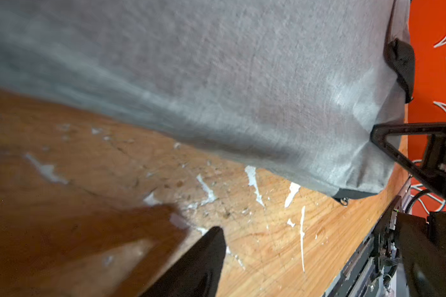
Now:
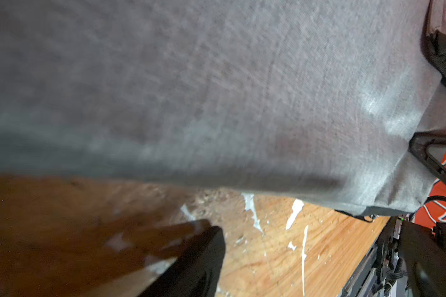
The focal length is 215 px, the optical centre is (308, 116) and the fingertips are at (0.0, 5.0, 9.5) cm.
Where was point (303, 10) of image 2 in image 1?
[276, 18]
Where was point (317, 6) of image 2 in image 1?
[288, 15]
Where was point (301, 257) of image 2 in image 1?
[300, 234]
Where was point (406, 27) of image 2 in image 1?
[372, 33]
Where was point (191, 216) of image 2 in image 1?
[205, 185]
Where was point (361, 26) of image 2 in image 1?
[328, 31]
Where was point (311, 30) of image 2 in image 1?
[283, 33]
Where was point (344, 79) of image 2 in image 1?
[314, 73]
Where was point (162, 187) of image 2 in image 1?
[182, 158]
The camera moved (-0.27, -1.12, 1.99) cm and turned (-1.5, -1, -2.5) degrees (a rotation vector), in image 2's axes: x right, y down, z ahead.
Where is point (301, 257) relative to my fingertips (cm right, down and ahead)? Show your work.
Match in image 1: (300, 234)
Lens distortion: small
Without the rotation = (300, 234) rotated by (1.5, 1, 2.5) degrees = (299, 226)
Parallax in y = 226 − 257 = -31 px
Pixels from centre = 226 − 116 = 110 px
Depth = (focal length × move down − pixels from centre × move ahead) / parallax = (215 × (-1.12) − 110 × 1.99) / (-31) = (-240.8 − 218.9) / (-31) = -459.7 / (-31) = 14.8 cm
Right of the camera ≈ -0.5 cm
Down from the camera ≈ 9.1 cm
Offset = (right, down, depth) − fingertips = (-0.5, 9.1, 14.8) − (0.0, 5.0, 9.5) = (-0.5, 4.1, 5.3) cm
Would the fingertips close on that exact spot? no
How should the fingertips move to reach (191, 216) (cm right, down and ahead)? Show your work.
Match in image 1: (205, 185)
Lens distortion: small
Without the rotation = (205, 185) rotated by (1.5, 1, 2.5) degrees = (208, 174)
Parallax in y = 174 − 216 = -42 px
Pixels from centre = 174 − 116 = 58 px
Depth = (focal length × move down − pixels from centre × move ahead) / parallax = (215 × (-1.12) − 58 × 1.99) / (-42) = (-240.8 − 115.42) / (-42) = -356.22 / (-42) = 8.5 cm
Right of the camera ≈ -4.6 cm
Down from the camera ≈ 3.7 cm
Offset = (right, down, depth) − fingertips = (-4.6, 3.7, 8.5) − (0.0, 5.0, 9.5) = (-4.6, -1.3, -1.0) cm
Would the fingertips close on that exact spot? maybe
